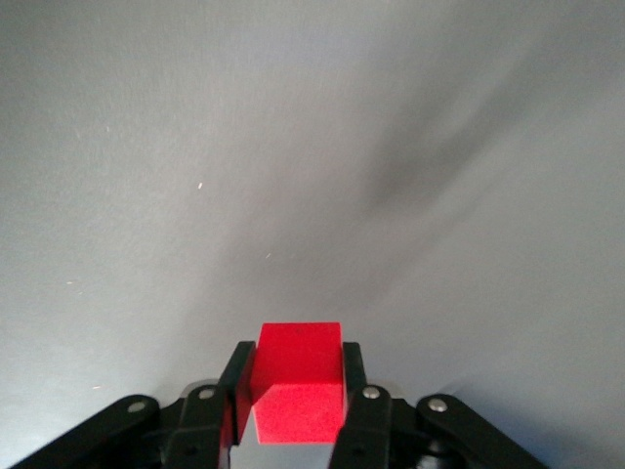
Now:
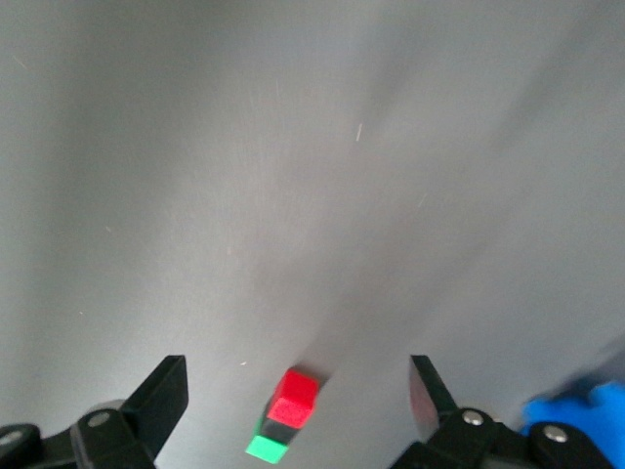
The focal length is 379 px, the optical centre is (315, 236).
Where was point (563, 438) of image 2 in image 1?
on the gripper
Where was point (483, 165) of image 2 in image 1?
[321, 240]
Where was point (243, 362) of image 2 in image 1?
[92, 390]
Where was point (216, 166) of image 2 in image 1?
[45, 207]
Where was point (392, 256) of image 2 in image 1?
[236, 309]
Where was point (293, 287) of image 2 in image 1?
[139, 327]
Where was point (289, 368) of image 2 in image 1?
hidden
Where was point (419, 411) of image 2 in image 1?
on the gripper
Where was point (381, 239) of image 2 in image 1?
[224, 294]
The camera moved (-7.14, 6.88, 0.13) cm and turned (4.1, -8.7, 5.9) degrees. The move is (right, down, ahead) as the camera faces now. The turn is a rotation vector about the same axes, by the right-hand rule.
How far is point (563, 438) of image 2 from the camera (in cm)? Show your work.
In image 1: it moves with the camera, so can't triangulate
Estimated depth ≈ 9.2 cm
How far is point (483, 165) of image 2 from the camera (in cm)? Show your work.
In image 1: (321, 240)
Lens distortion: small
Without the rotation = (321, 240) rotated by (-4.1, 8.7, -5.9) degrees = (381, 264)
Parallax in x = 381 - 483 = -102 px
Pixels from centre = 381 - 315 = 66 px
Depth = (focal length × move right - pixels from centre × move ahead) / parallax = (379 × (-7.14) - 66 × 0.13) / (-102) = (-2706.06 - 8.58) / (-102) = -2714.64 / (-102) = 26.6 cm
